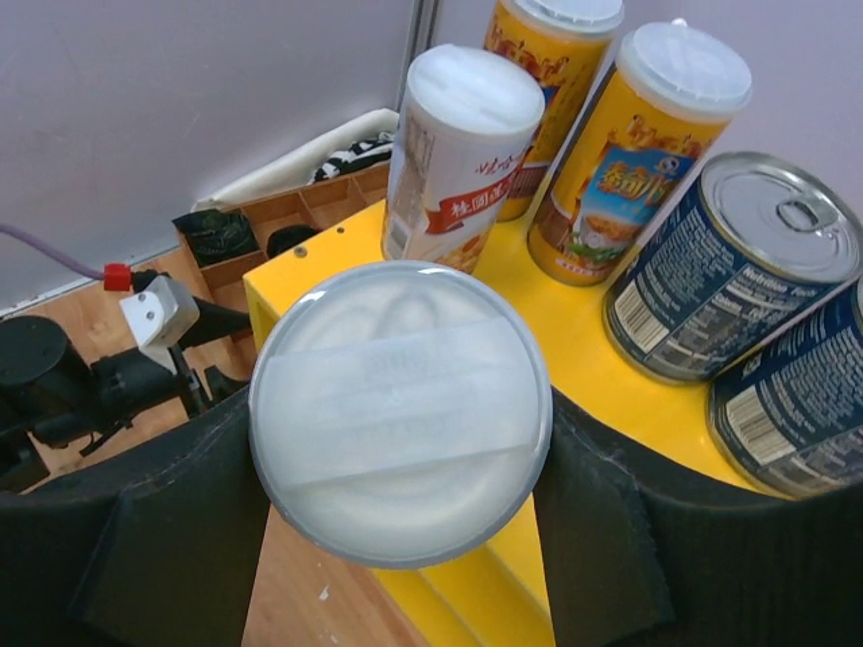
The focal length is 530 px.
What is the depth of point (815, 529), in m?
0.040
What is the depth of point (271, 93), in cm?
70.5
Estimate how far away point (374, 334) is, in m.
0.117
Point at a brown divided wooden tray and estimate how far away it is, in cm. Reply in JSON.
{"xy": [318, 205], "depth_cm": 78.4}
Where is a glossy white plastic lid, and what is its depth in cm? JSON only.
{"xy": [399, 396], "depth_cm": 11.3}
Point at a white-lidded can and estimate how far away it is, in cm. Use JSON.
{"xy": [472, 107], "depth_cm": 23.4}
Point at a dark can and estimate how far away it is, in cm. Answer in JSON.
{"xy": [759, 241], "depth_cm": 24.2}
